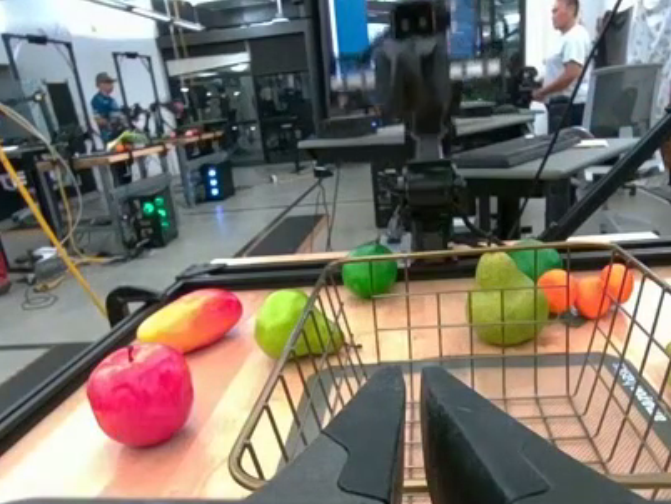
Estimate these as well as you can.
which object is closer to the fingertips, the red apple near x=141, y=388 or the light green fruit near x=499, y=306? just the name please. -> the red apple
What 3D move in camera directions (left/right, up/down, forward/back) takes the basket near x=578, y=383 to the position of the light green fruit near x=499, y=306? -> left by 5.2 centimeters, up by 6.4 centimeters and forward by 5.8 centimeters
